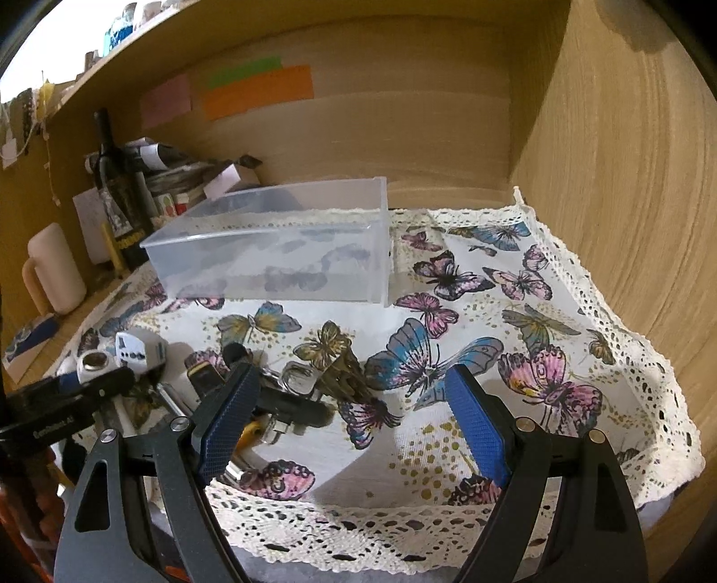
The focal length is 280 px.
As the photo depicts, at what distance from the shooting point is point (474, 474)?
10.6 cm

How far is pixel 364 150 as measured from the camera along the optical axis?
397 millimetres

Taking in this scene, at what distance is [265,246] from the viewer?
0.22 m

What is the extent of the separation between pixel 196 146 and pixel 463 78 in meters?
0.48

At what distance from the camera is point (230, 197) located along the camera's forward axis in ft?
1.14

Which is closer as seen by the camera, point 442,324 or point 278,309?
point 442,324

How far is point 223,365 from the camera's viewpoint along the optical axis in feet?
0.63

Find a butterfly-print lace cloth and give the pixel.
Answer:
(516, 314)

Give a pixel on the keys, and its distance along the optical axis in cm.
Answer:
(311, 380), 17.8 cm

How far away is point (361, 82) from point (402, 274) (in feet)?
1.02

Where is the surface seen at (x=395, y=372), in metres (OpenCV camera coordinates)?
(0.029, 0.050, 0.178)

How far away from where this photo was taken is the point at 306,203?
364 mm

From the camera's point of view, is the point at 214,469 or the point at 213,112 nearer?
the point at 214,469

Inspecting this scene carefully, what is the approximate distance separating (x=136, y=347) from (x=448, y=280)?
0.914ft

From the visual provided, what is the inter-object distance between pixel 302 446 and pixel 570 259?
292 millimetres

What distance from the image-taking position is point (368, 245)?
0.21 metres

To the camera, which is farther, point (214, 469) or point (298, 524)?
point (298, 524)

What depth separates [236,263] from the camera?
0.762ft

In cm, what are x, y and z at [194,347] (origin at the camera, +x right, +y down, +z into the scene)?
(-13.5, 4.3, 20.8)
